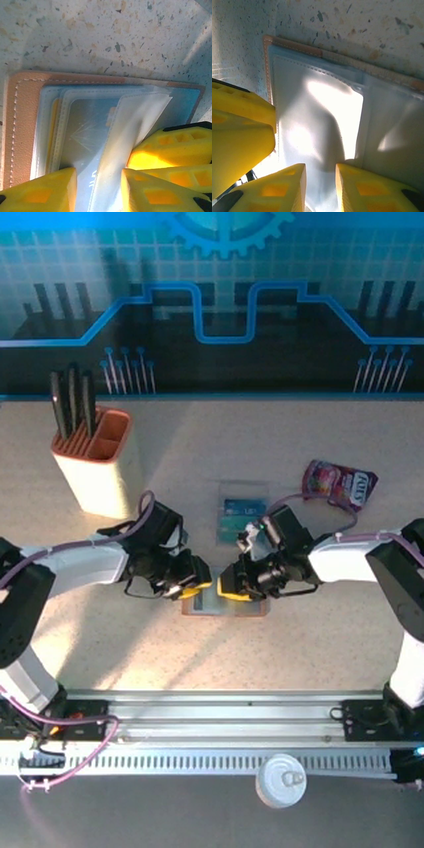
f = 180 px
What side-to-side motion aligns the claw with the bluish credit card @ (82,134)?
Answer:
0.8 cm to the left.
